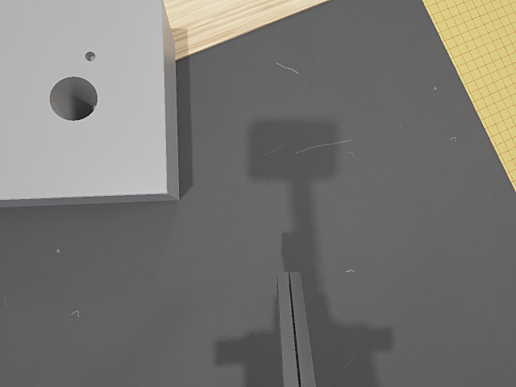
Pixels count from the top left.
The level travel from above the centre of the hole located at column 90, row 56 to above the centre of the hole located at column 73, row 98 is 2.3 cm.
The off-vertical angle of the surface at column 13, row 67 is 90°.
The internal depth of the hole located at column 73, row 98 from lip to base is 3.7 cm.
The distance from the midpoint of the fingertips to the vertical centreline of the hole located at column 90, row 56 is 14.4 cm.
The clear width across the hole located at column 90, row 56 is 0.5 cm.
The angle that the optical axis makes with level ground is 82°.
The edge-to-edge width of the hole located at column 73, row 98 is 2.2 cm.
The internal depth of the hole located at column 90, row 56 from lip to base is 0.4 cm.
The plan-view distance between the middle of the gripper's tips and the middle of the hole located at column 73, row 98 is 13.3 cm.
